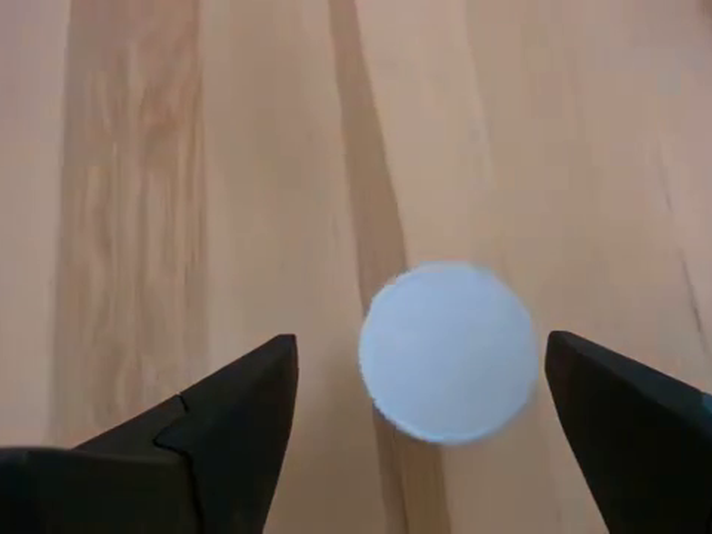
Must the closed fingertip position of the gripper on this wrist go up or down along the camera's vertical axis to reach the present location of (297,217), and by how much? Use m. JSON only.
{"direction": "up", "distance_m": 0.035}

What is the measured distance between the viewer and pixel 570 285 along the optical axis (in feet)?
0.429

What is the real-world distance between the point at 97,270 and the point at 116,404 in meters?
0.040

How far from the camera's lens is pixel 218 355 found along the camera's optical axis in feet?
0.447

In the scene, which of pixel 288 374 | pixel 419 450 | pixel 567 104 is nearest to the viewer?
pixel 288 374

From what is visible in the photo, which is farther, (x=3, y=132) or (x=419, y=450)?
(x=3, y=132)

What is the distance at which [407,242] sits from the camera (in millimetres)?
139

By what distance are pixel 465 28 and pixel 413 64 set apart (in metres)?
0.022

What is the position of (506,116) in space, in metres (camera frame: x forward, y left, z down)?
(0.147, -0.047, -0.047)

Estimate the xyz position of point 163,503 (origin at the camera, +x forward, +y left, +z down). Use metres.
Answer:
(0.055, 0.022, 0.027)

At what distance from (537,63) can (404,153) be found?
2.09 inches

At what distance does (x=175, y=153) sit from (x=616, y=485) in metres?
0.147

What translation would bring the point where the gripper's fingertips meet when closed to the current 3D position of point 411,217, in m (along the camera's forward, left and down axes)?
(0.032, -0.001, -0.035)

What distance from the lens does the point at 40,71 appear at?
0.557 ft

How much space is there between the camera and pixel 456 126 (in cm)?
14.8

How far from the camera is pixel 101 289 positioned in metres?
0.145

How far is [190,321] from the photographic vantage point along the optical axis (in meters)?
0.140

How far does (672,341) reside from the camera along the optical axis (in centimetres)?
12.4

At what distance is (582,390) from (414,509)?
0.057 m

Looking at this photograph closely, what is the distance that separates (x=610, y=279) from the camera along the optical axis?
0.427 feet

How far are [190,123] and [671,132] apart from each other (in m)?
0.149

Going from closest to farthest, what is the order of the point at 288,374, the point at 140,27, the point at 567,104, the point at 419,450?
the point at 288,374, the point at 419,450, the point at 567,104, the point at 140,27

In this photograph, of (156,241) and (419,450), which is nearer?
(419,450)

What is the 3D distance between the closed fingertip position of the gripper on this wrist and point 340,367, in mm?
31

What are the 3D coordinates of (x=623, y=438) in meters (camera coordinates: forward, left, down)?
(0.075, -0.044, 0.028)

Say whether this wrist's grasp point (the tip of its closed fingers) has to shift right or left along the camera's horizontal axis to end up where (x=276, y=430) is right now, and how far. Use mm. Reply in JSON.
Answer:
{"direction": "left", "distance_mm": 30}
